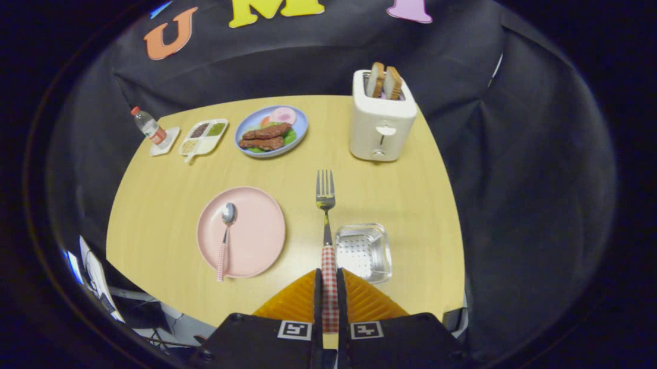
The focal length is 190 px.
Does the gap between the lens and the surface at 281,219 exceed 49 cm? no
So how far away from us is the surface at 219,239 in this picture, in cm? Maybe 32.5 cm.
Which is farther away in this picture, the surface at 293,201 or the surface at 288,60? The more distant is the surface at 288,60.
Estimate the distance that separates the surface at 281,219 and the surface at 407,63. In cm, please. Around 70.8 cm.
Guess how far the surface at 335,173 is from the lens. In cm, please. The depth is 42.2 cm.
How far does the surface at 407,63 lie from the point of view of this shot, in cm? It's about 51.2 cm away.
